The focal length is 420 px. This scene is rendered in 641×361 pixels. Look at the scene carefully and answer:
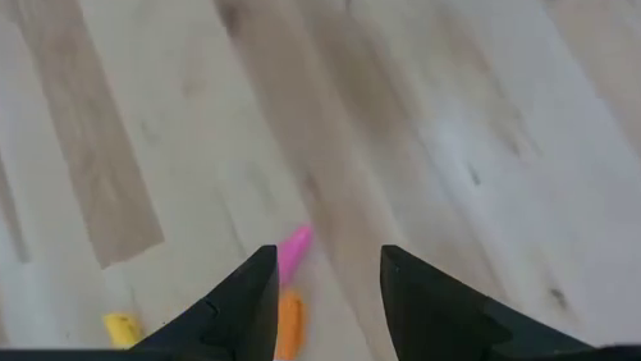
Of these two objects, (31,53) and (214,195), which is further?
(31,53)

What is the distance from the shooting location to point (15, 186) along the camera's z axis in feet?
0.87

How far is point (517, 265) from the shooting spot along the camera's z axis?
0.23m

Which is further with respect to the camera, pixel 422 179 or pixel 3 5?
pixel 3 5

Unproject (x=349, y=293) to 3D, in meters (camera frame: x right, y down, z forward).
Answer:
(0.016, 0.064, 0.235)

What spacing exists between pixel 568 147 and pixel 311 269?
158mm

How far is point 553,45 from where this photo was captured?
0.25m

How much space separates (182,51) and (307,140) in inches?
4.13

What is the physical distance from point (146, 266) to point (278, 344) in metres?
0.10

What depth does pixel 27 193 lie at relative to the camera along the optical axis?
26.2 centimetres

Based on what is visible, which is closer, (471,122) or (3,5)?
(471,122)

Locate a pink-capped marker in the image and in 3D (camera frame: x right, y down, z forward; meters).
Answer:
[291,254], at (-0.017, 0.041, 0.229)

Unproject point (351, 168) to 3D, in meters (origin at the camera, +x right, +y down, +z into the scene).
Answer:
(0.017, -0.007, 0.247)

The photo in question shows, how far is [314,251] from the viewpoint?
0.788 ft

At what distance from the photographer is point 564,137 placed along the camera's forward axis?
24.0 cm

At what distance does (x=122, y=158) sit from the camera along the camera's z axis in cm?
26.1

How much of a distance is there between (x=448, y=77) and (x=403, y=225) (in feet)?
0.30

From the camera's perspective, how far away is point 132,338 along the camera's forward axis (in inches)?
9.22
